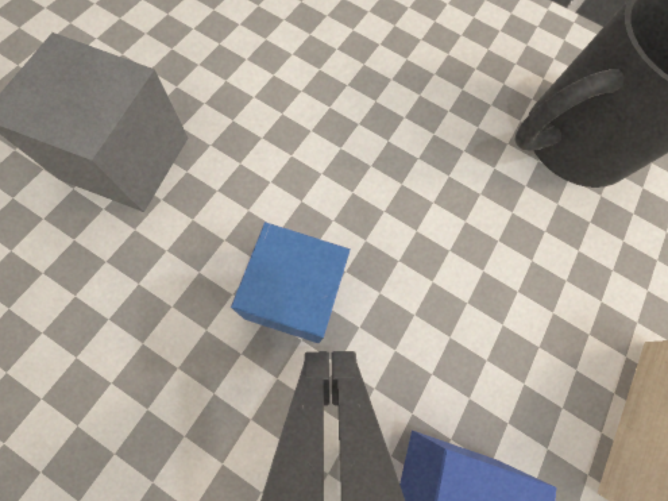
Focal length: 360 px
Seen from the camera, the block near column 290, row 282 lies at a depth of 15.0 centimeters.
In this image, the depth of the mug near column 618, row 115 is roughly 17.9 centimeters.
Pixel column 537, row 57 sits 25.7 centimeters from the camera.
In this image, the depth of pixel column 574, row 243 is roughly 21.3 centimeters.
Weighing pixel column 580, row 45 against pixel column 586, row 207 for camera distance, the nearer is pixel column 586, row 207.
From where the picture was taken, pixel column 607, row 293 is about 20.5 centimeters away.
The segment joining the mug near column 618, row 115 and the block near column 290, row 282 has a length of 18.0 centimeters.
